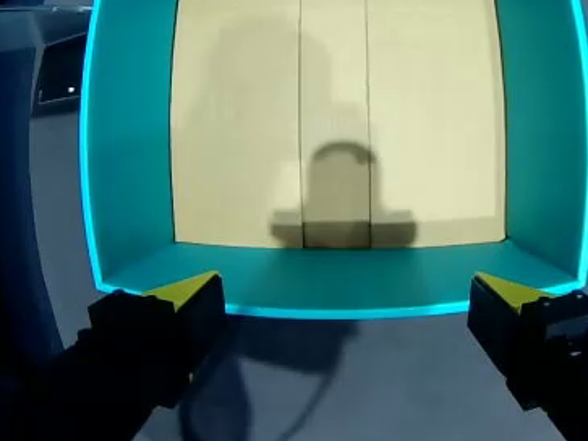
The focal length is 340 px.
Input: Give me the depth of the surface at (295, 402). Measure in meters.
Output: 0.395 m, roughly.
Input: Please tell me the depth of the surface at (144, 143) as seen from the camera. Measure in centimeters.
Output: Its depth is about 30.5 cm.
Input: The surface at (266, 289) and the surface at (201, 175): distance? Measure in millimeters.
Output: Best guess: 160 mm.
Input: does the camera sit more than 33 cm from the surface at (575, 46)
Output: no
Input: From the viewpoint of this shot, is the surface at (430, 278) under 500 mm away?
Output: yes
